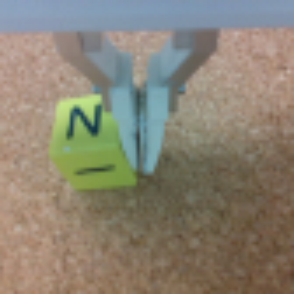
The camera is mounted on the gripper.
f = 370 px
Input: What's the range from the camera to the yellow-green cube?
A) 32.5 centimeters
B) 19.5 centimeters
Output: B
